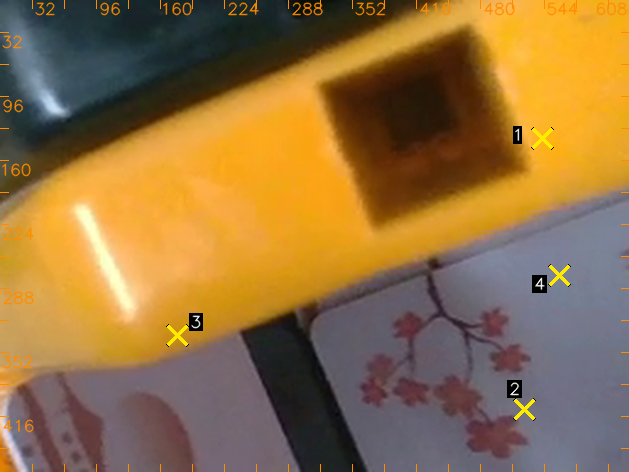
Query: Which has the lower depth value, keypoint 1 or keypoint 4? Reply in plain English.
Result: Going with keypoint 1.
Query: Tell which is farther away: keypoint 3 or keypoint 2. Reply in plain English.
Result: Keypoint 2 lies farther out.
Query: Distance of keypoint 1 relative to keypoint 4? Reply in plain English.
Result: roughly 7.9 cm
